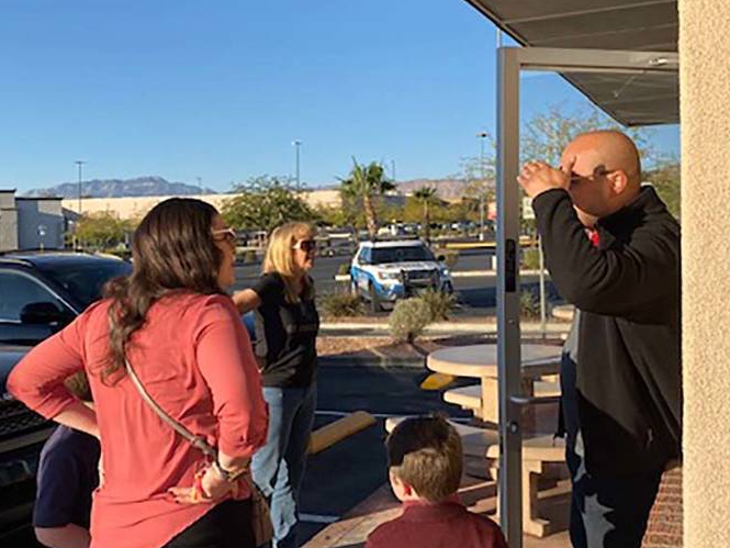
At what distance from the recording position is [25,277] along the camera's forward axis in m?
8.13

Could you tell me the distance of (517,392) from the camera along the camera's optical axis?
3110 mm

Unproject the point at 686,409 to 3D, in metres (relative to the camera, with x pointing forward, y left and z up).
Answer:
(1.52, -0.54, -0.23)

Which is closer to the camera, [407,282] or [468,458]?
[468,458]

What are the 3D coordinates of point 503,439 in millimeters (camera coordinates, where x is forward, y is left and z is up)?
(3081, -474, -570)

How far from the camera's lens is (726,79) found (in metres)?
1.47

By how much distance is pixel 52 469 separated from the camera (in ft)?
9.58

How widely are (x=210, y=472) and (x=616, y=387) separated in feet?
3.96

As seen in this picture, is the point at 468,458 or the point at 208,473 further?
the point at 468,458

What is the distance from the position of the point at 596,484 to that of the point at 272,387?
6.89ft

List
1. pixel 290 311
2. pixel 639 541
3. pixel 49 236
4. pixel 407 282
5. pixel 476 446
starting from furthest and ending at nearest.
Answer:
pixel 49 236, pixel 407 282, pixel 476 446, pixel 290 311, pixel 639 541

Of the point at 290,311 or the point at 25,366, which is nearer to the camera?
the point at 25,366

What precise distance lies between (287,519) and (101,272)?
4712 mm

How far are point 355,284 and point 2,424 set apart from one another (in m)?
18.3

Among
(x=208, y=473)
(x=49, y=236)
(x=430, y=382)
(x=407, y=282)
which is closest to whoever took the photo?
(x=208, y=473)

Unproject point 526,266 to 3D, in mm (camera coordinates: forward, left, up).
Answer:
(3382, -604, 28)

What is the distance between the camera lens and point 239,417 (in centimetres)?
231

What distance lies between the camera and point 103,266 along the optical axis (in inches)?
346

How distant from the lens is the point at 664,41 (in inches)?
184

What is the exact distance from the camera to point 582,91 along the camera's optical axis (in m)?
3.50

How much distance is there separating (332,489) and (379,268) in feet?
50.9

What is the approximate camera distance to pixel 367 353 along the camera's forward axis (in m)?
13.7

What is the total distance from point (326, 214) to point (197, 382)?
72.8m
